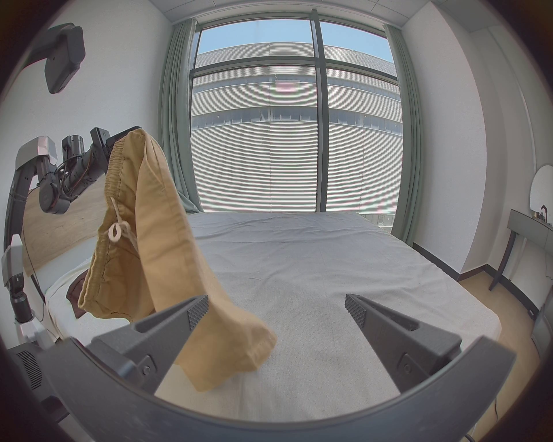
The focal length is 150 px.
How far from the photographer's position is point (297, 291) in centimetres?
44.5

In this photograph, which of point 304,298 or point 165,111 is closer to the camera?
point 304,298

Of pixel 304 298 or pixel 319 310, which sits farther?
pixel 304 298

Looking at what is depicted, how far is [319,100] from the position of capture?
1194 millimetres

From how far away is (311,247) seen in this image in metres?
0.740

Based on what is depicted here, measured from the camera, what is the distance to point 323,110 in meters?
1.185

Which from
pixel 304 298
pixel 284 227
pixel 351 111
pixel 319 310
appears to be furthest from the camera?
pixel 351 111

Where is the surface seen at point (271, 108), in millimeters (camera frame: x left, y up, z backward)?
(46, 1115, -1272)

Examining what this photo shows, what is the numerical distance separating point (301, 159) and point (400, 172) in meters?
1.135

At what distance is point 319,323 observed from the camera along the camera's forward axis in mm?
331

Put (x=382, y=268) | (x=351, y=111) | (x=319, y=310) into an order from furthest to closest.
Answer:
(x=351, y=111)
(x=382, y=268)
(x=319, y=310)

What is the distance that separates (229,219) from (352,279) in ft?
3.290

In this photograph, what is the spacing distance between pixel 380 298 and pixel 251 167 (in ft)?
4.690

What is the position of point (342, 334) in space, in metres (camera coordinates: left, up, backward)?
(-0.159, -0.275, -0.288)

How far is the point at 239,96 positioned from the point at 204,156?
0.723m

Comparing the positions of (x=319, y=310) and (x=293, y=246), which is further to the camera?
(x=293, y=246)

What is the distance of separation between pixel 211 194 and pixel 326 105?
57.78 inches

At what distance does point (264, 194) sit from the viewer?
4.968 ft

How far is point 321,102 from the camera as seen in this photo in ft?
3.812

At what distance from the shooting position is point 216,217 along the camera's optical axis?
1292 mm

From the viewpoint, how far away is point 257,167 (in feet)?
4.699

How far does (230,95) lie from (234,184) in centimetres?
95.1

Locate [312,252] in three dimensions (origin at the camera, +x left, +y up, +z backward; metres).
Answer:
(-0.171, -0.150, -0.697)
